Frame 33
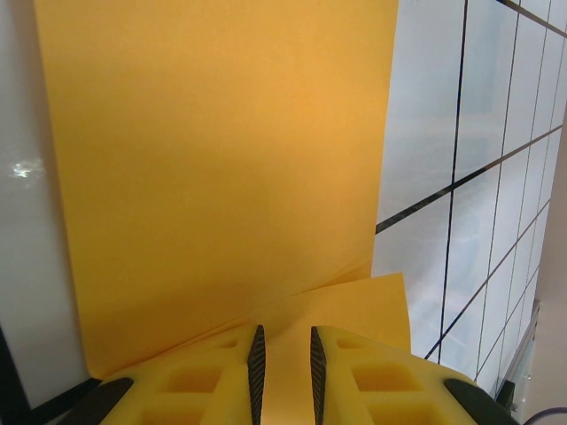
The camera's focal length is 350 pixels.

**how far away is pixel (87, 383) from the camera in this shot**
6.7 cm.

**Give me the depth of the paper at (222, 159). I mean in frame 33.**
8.0 cm.

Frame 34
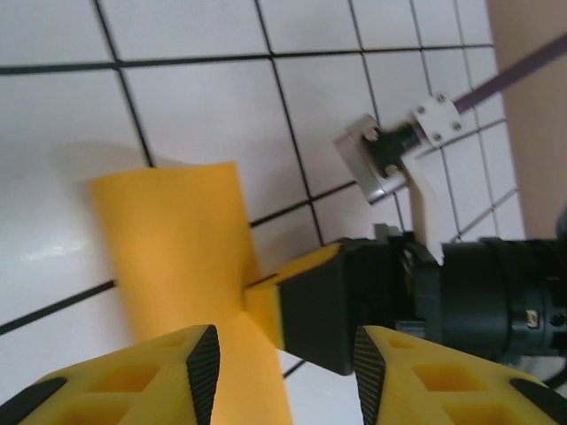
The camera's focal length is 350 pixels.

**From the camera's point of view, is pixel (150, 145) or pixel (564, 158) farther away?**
Pixel (564, 158).

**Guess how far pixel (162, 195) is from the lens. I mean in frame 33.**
7.0 cm.

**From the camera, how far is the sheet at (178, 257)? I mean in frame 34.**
18.1 cm.

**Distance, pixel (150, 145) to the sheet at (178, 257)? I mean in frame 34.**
5.9 cm.

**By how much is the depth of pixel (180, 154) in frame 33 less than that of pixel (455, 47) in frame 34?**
32.5 cm.

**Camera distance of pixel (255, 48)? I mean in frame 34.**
22.2 cm.

